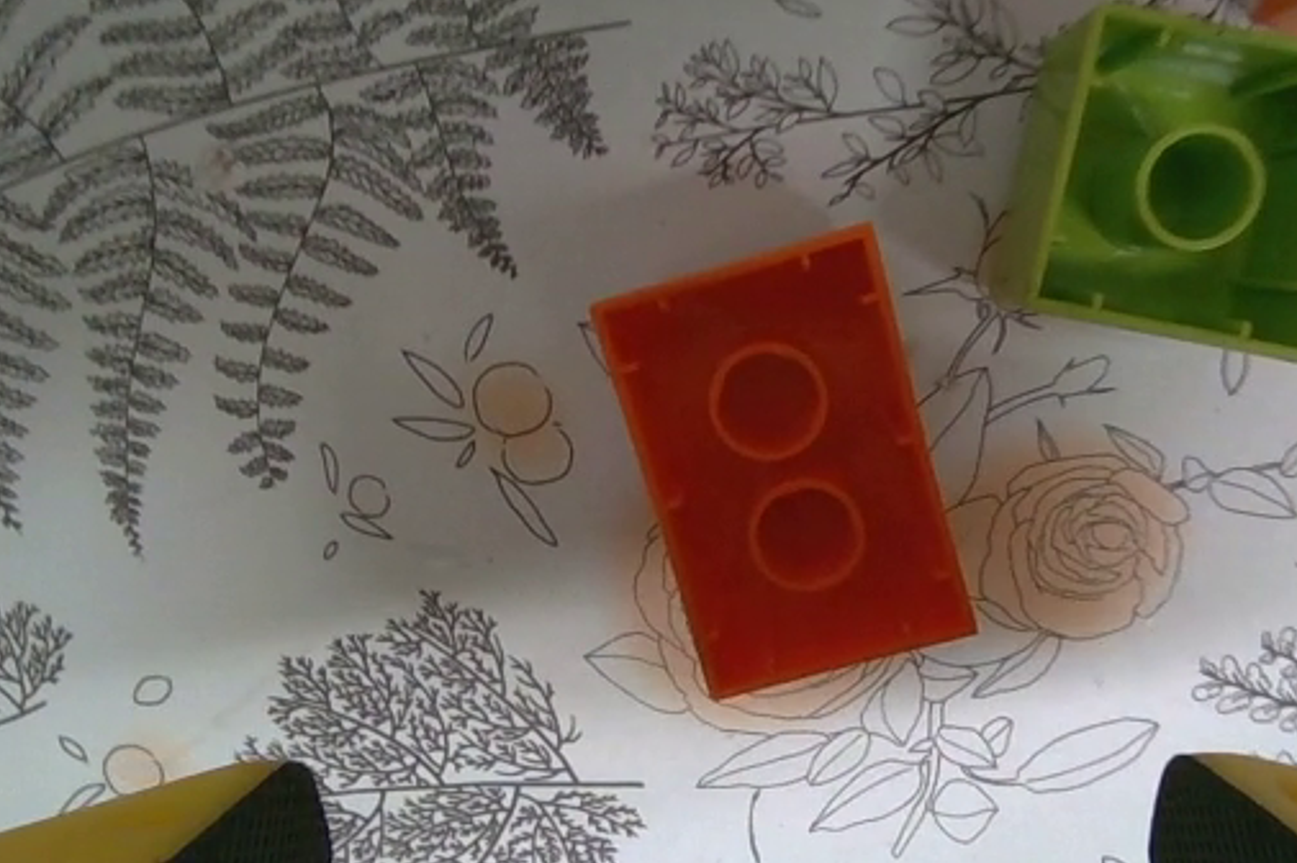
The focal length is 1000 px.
gripper aperture needed for the orange brick at pixel (779,463) in centimeters?
Something like 3.1 centimetres.
What's the range from the camera to the light green brick at pixel (1198,178) in centimeters?
That's 11.0 centimetres.
What's the real length of the orange brick at pixel (779,463), longest dimension in centimeters?
It measures roughly 4.8 centimetres.
